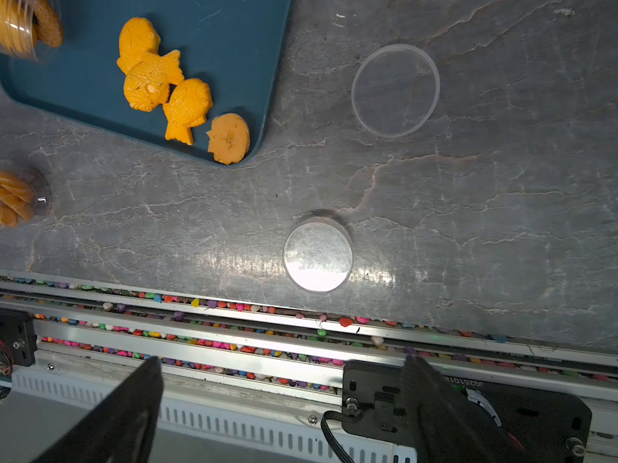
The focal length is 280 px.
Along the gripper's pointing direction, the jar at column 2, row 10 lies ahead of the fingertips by 21.4 centimetres.
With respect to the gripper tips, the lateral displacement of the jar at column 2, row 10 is 23.6 centimetres to the left.
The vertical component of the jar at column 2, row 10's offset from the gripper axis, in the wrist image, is 12.8 centimetres up.
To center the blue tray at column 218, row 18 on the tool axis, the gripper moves 6.0 centimetres to the left and 12.4 centimetres up.
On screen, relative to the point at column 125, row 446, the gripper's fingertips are higher.
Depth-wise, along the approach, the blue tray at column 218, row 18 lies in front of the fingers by 23.4 centimetres.
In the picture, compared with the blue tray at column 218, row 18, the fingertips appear lower.
